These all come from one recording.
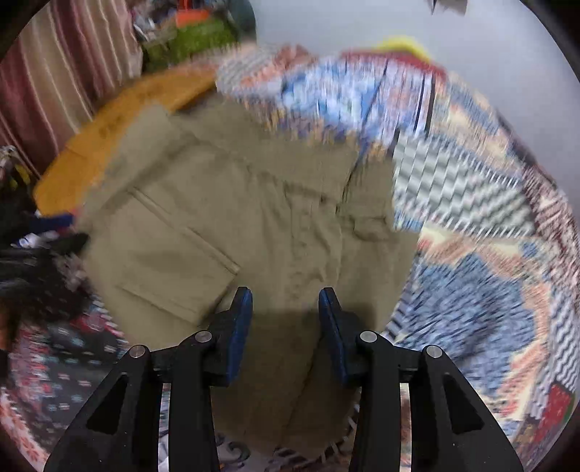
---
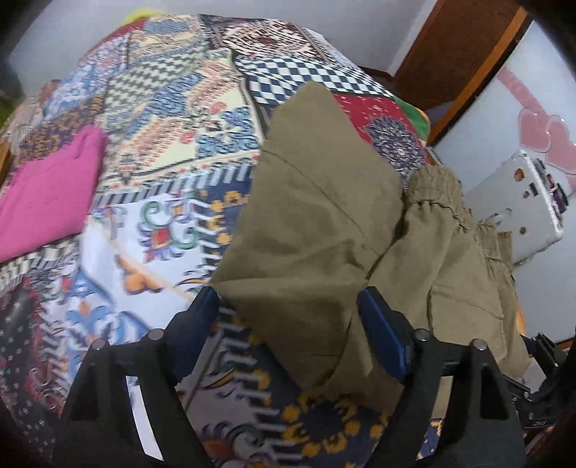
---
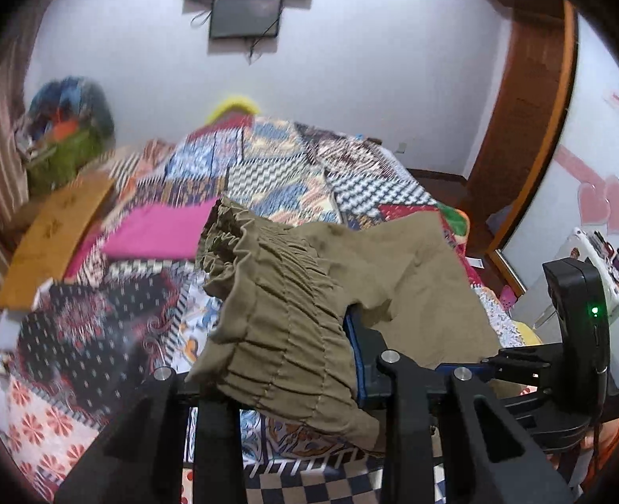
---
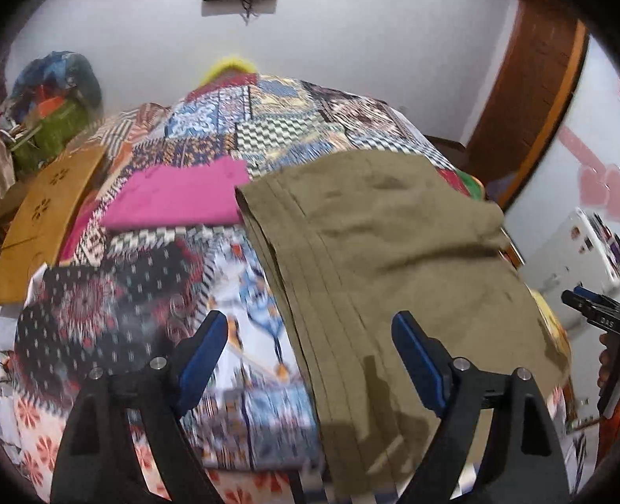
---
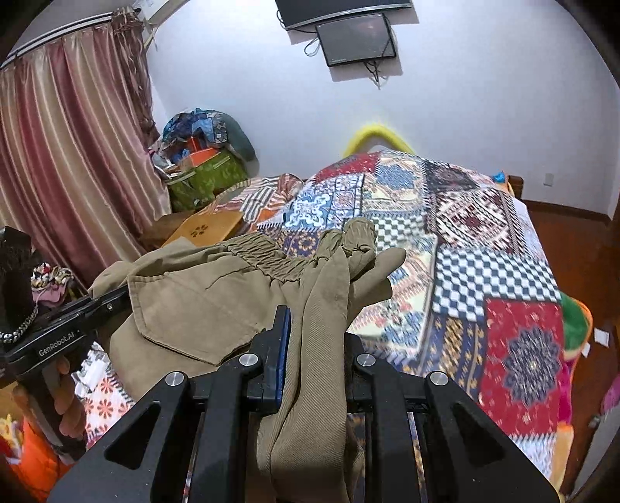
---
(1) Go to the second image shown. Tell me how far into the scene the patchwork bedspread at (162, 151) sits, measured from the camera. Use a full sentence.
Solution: The patchwork bedspread at (162, 151) lies at roughly 148 millimeters from the camera.
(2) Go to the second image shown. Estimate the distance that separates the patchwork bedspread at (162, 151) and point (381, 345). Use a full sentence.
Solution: distance from the patchwork bedspread at (162, 151) to point (381, 345) is roughly 191 millimeters
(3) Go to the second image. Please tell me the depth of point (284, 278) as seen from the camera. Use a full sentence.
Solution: The estimated depth of point (284, 278) from the camera is 110 millimeters.
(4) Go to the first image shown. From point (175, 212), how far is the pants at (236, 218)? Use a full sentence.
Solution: distance from point (175, 212) to the pants at (236, 218) is roughly 51 millimeters
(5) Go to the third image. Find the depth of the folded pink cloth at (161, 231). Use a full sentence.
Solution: The folded pink cloth at (161, 231) lies at roughly 371 millimeters from the camera.
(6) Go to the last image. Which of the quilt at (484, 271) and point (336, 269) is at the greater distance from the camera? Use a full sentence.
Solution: Between the quilt at (484, 271) and point (336, 269), the one lying at greater depth is the quilt at (484, 271).
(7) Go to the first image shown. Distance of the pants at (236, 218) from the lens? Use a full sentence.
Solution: The estimated depth of the pants at (236, 218) from the camera is 169 millimeters.
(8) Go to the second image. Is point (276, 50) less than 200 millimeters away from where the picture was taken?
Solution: No
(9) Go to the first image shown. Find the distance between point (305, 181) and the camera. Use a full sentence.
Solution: By my estimate, point (305, 181) is 194 millimeters from the camera.
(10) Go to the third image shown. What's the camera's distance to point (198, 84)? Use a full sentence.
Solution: From where the picture was taken, point (198, 84) is about 1092 millimeters away.
